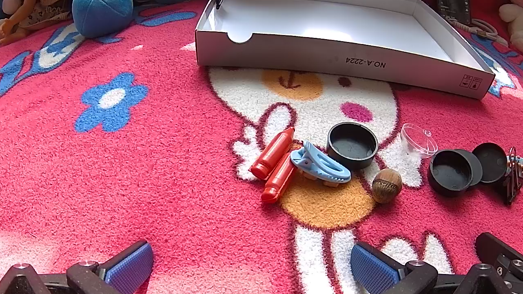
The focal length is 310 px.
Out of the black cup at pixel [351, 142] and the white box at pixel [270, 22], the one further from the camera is the white box.
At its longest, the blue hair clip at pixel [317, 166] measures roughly 34 mm.
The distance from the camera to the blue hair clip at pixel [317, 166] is 170 mm.
